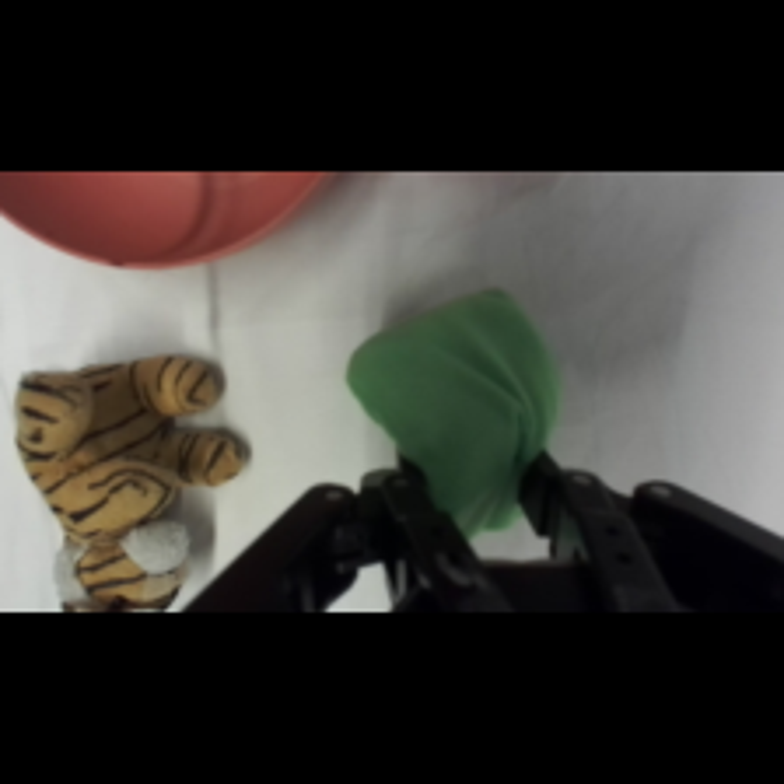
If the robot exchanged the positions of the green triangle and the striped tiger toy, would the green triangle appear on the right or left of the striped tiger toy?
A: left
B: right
A: left
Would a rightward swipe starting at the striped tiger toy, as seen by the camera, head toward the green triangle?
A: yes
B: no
A: yes
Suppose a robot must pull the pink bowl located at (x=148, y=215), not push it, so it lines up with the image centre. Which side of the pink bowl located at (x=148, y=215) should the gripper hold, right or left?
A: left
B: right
B: right
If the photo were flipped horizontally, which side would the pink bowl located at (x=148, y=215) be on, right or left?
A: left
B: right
B: right
